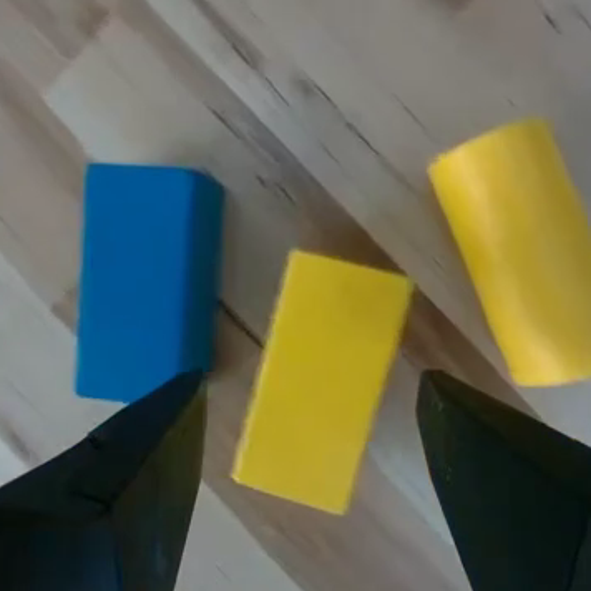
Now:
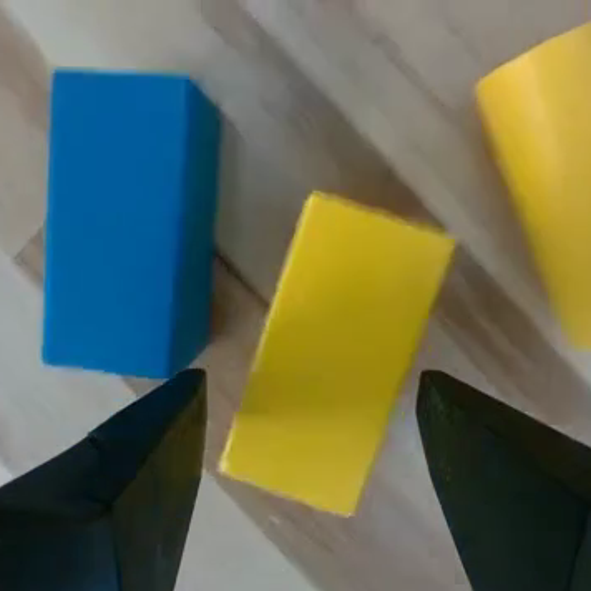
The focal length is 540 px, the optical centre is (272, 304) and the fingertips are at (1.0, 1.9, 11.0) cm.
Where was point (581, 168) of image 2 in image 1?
[513, 237]
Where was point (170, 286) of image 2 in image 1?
[178, 333]
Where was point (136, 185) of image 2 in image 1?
[152, 253]
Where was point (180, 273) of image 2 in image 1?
[186, 321]
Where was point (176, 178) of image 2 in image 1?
[184, 247]
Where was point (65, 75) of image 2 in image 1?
[98, 167]
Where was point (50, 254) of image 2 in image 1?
[83, 306]
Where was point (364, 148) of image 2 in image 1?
[341, 215]
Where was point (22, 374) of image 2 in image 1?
[58, 404]
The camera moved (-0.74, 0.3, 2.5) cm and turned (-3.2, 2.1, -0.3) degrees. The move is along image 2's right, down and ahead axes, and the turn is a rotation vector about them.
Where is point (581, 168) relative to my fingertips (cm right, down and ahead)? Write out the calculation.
Match in image 1: (513, 237)
Lens distortion: small
With the camera's turn undone = (513, 237) rotated by (3.2, -2.1, 0.3) degrees = (492, 209)
Shift in x = 492 − 581 = -89 px
Pixels from centre = 492 − 272 = 220 px
Depth = (focal length × move right − pixels from centre × move ahead) ÷ shift = (540 × (-0.74) − 220 × 2.5) ÷ (-89) = (-399.6 − 550) ÷ (-89) = -949.6 ÷ (-89) = 10.7 cm
Right of the camera = (x − centre x) × depth ÷ focal length = (581 − 272) × 10.7 ÷ 540 = 6.1 cm
Down from the camera = (y − centre y) × depth ÷ focal length = (168 − 304) × 10.7 ÷ 540 = -2.7 cm
From the fingertips = (right, down, depth) − fingertips = (6.1, -2.7, 10.7) − (1.0, 1.9, 11.0) = (5.1, -4.6, -0.3) cm
Is that point where the fingertips would close? no
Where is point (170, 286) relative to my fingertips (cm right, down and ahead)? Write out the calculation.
Match in image 1: (178, 333)
Lens distortion: small
With the camera's turn undone = (178, 333) rotated by (3.2, -2.1, 0.3) degrees = (158, 302)
Shift in y = 302 − 286 = 16 px
Pixels from centre = 302 − 304 = -2 px
Depth = (focal length × move down − pixels from centre × move ahead) ÷ shift = (540 × 0.3 − (-2) × 2.5) ÷ 16 = (162 − (-5)) ÷ 16 = 167 ÷ 16 = 10.4 cm
Right of the camera = (x − centre x) × depth ÷ focal length = (170 − 272) × 10.4 ÷ 540 = -2.0 cm
Down from the camera = (y − centre y) × depth ÷ focal length = (286 − 304) × 10.4 ÷ 540 = -0.3 cm
From the fingertips = (right, down, depth) − fingertips = (-2.0, -0.3, 10.4) − (1.0, 1.9, 11.0) = (-3.0, -2.2, -0.6) cm
Is that point where the fingertips would close? no
